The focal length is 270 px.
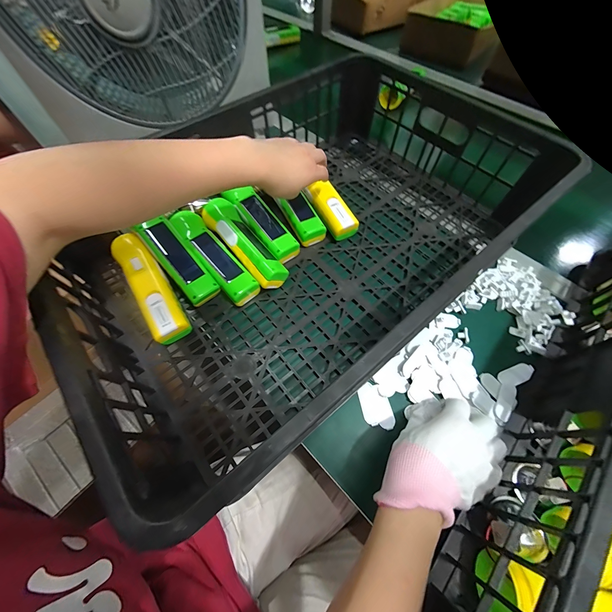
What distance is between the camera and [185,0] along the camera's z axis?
37.6cm

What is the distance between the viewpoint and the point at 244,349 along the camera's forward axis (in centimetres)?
34.6

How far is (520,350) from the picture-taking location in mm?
350

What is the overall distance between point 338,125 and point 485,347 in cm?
49.6

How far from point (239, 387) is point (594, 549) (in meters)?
0.302

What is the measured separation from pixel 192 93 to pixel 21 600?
682 mm

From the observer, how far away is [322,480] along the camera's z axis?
38.0 centimetres

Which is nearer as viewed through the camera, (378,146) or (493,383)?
(493,383)

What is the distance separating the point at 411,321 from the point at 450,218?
33.3 centimetres

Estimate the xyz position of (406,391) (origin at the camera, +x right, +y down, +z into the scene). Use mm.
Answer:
(123, 105, 325)

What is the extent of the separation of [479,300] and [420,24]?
0.897m

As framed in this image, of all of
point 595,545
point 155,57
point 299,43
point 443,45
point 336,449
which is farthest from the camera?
point 299,43

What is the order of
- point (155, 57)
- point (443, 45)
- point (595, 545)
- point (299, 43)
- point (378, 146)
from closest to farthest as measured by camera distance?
point (595, 545), point (155, 57), point (378, 146), point (443, 45), point (299, 43)

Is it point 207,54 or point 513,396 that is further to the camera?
point 207,54

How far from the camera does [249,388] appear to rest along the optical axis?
320mm

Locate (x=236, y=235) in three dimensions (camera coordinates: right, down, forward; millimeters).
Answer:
(-100, -102, 383)

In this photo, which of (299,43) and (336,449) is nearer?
(336,449)

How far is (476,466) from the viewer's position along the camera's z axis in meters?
0.230

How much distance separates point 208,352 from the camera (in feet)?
1.123

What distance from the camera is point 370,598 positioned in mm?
193

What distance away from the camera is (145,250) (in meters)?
0.362

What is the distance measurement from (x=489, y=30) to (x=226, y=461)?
46.24 inches

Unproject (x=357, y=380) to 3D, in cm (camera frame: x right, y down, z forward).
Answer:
(3.9, 5.6, 19.9)
